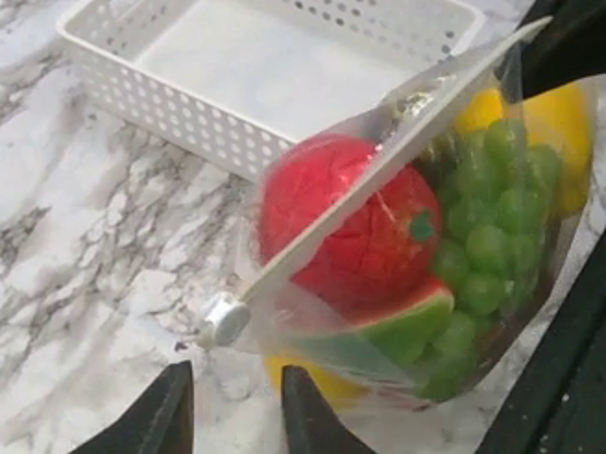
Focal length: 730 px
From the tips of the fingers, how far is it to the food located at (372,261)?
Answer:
4.8in
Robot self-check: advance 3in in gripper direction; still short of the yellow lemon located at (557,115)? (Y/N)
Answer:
Y
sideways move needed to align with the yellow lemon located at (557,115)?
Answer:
5.0in to the right
